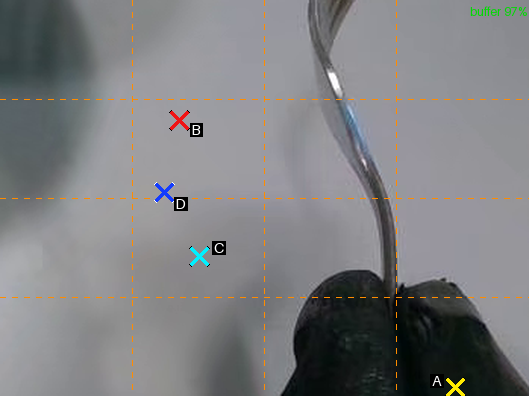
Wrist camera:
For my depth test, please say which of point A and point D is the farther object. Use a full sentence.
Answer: Between point A and point D, the one lying at greater depth is point D.
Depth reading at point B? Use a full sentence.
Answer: The camera's distance to point B comes out to 17.6 centimetres.
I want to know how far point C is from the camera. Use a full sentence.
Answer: The distance between the lens and point C is 15.3 centimetres.
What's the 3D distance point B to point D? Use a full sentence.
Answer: A straight line from point B to point D would be 2.6 centimetres long.
